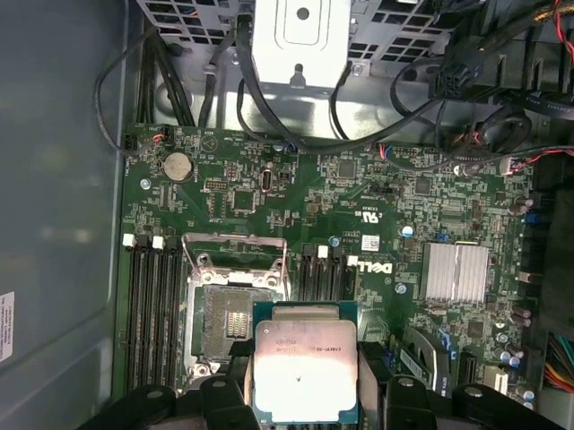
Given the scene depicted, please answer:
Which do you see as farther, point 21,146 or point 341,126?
point 341,126

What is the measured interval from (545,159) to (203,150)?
25.2cm

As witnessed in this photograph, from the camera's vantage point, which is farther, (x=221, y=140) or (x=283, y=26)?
(x=221, y=140)

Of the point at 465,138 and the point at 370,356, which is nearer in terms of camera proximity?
the point at 370,356

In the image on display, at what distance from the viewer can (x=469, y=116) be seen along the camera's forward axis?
27.3 centimetres

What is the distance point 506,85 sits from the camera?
0.19 meters

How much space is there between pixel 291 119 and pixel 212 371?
0.660ft

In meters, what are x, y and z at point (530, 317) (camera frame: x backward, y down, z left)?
(-0.267, 0.075, -0.186)

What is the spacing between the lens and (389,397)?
0.10 metres

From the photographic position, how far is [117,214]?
0.844 feet

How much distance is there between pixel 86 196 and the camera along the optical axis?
0.707 feet

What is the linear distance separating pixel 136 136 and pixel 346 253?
0.18m

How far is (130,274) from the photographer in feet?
0.85

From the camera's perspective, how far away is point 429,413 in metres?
0.09

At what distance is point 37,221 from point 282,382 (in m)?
0.14

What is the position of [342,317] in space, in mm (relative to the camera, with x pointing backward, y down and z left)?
(-153, 42, -24)

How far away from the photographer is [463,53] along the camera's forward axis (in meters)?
0.18

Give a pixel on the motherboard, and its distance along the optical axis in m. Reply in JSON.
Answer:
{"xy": [296, 193], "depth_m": 0.265}
